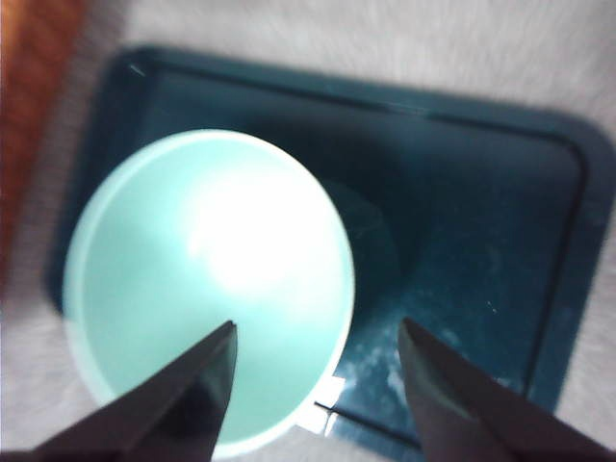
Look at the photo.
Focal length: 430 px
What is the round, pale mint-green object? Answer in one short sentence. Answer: It looks like a bowl.
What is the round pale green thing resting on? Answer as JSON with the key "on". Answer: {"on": "dark tray"}
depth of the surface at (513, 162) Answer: ~19.1 cm
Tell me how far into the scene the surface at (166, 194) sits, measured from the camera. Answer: ~20.1 cm
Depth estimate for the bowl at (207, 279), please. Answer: ~22.4 cm
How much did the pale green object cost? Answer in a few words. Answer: Can't tell from the photo.
